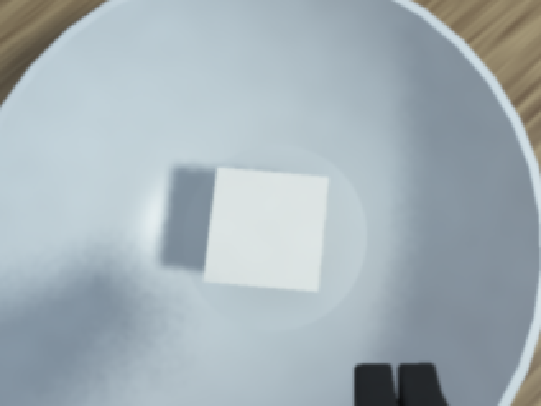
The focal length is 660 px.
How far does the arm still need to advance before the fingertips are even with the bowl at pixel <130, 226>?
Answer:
Approximately 14.5 centimetres.
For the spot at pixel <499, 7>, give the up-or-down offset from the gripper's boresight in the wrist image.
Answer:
5.7 centimetres up.
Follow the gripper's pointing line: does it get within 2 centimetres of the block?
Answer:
No.
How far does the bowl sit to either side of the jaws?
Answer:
9.2 centimetres to the left.
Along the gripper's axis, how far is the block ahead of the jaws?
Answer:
Approximately 11.5 centimetres.
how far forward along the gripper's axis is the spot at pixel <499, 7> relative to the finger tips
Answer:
Approximately 19.5 centimetres.
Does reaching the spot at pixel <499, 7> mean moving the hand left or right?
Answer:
Right.
